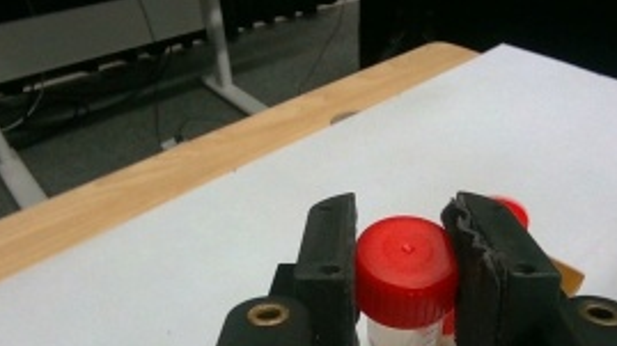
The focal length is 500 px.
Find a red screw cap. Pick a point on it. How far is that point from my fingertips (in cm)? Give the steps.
Where the fingertips would meet: at (400, 253), depth ≈ 11.4 cm
Red screw cap: at (407, 278), depth ≈ 8.3 cm
Forward = object depth − fingertip depth = 8.3 − 11.4 = -3.1 cm
Right of the fingertips ≈ -0.1 cm
Down from the fingertips ≈ 0.2 cm
Straight-line distance = √(forward² + right² + down²) = √((-3.1)² + (-0.1)² + 0.2²) = 3.1 cm
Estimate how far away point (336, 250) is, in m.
0.076
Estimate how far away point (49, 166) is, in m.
1.492
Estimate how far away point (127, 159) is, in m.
1.519
